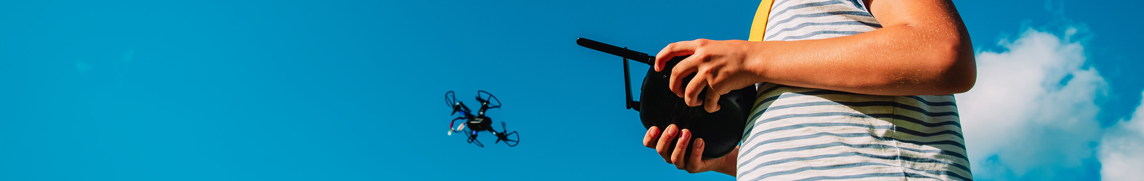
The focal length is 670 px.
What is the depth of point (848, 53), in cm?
57.8
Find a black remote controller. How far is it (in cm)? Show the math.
Location: (680, 111)
Opposite edges: (577, 42), (741, 137)
Apparent span = √((741 - 577)² + (137 - 42)²) = 190 px
True span ≈ 22.0 cm
Distance = focal length · true span / apparent span = 670 · 22.0 / 190 = 77.6 cm
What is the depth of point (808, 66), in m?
0.593
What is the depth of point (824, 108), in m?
0.627
